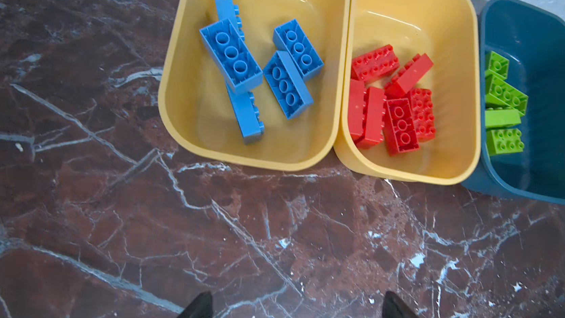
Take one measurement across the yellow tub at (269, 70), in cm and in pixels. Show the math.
Actual span ≈ 17.2 cm
Edge pixels: (164, 66), (347, 73)
Span in the image = √((347 - 164)² + (73 - 66)²) = 183 px
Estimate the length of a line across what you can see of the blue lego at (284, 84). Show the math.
Actual span ≈ 3.8 cm
Edge pixels: (272, 91), (300, 76)
Span in the image = √((300 - 272)² + (91 - 76)²) = 32 px
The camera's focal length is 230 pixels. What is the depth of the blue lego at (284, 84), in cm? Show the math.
Distance from the camera = focal length · actual span / span in the image = 230 · 3.8 / 32 = 27.3 cm
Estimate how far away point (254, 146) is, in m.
0.27
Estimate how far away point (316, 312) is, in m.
0.26
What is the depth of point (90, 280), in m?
0.22
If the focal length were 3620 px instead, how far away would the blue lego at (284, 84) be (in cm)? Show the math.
Distance from the camera = focal length · actual span / span in the image = 3620 · 3.8 / 32 = 429.9 cm
